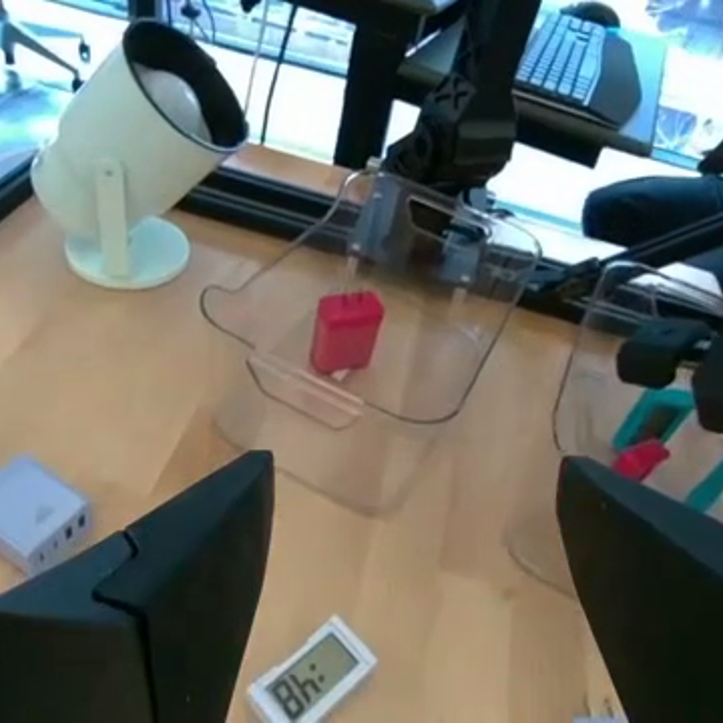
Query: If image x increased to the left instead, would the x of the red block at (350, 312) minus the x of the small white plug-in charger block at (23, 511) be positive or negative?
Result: negative
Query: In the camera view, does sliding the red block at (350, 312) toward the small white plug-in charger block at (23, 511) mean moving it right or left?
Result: left
